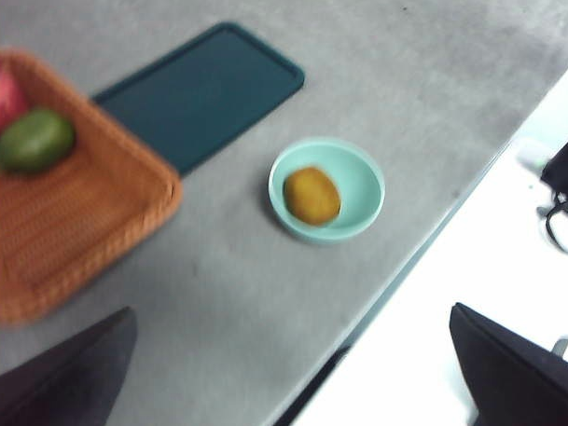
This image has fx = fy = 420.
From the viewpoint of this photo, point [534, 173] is 53.0 centimetres away.
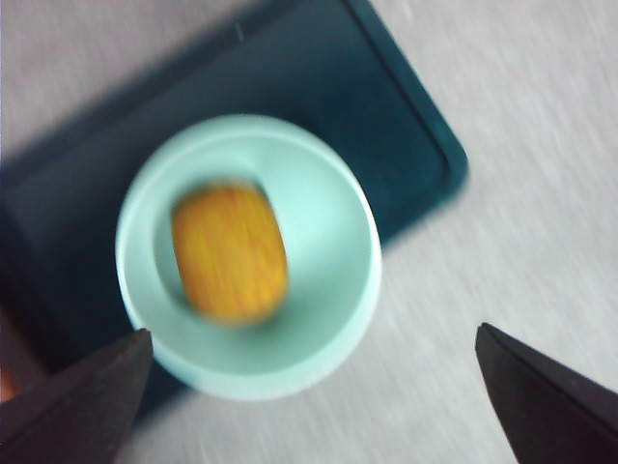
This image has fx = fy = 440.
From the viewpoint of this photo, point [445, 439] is 27.3 centimetres away.
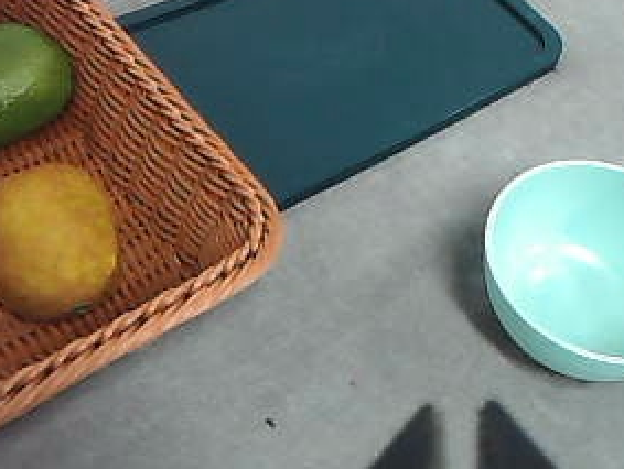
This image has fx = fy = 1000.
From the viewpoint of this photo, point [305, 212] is 54.1 centimetres away.
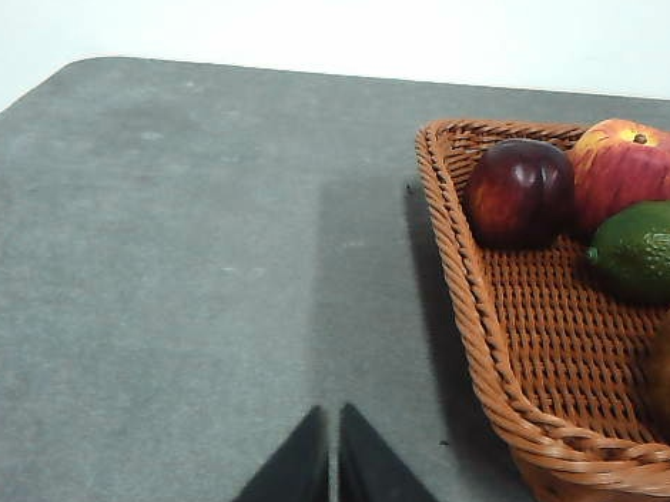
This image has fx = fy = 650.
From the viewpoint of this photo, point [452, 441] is 26.9 centimetres away.
